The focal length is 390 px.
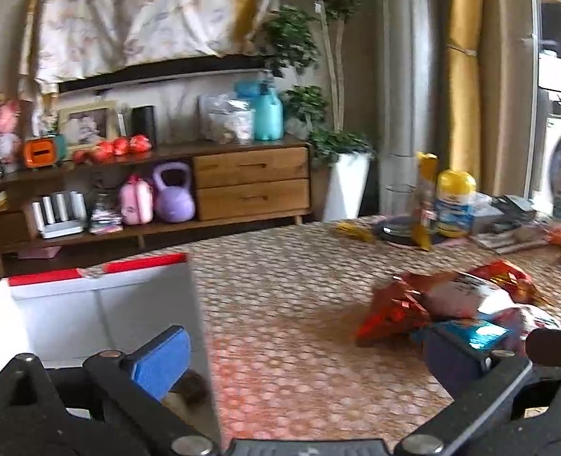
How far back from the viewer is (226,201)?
168.3 cm

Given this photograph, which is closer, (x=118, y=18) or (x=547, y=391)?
(x=547, y=391)

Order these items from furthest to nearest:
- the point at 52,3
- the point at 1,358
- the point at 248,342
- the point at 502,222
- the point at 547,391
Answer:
the point at 52,3 > the point at 502,222 > the point at 248,342 > the point at 1,358 > the point at 547,391

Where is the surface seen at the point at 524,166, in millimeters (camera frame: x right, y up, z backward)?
(1065, 276, -1469)

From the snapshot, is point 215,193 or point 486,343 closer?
point 486,343

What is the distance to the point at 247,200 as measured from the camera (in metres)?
1.701

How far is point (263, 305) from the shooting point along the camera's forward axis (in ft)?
1.549

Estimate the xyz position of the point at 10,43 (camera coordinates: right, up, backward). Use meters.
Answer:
(-1.389, 0.935, -1.475)

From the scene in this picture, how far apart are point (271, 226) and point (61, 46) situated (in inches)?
53.60

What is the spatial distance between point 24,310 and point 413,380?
393 mm

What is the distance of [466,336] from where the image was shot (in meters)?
0.320

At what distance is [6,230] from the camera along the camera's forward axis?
4.956ft

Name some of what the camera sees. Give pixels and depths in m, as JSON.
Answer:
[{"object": "yellow-lidded tub", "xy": [456, 201], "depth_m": 0.591}, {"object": "open box", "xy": [101, 306], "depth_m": 0.359}, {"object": "blue packet", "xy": [479, 333], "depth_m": 0.320}]

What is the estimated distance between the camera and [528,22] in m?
1.243

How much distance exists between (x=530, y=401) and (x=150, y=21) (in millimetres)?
1854

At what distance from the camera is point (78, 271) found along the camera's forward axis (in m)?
0.344

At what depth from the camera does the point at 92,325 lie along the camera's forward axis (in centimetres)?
36.3

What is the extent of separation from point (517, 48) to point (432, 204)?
4.268ft
